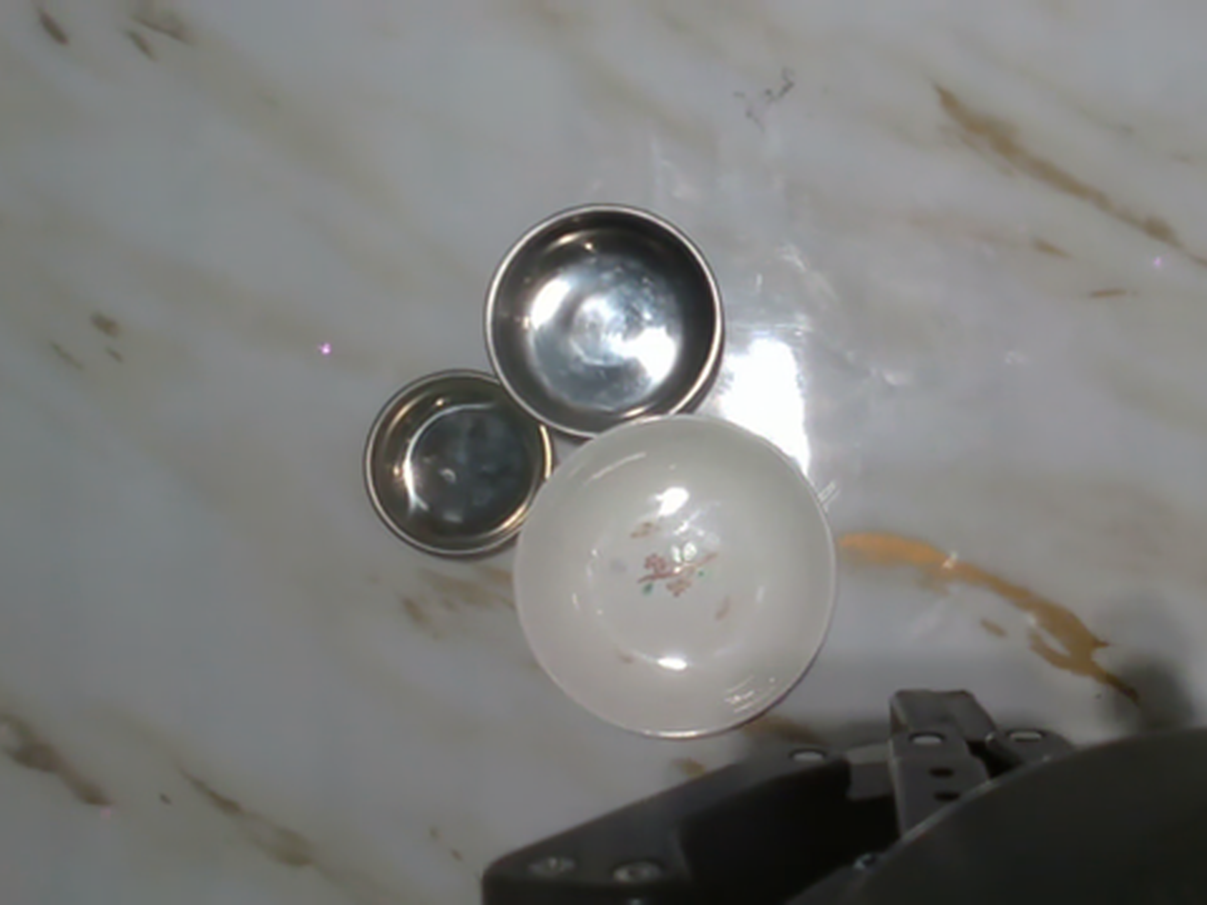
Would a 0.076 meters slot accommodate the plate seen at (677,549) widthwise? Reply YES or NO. NO
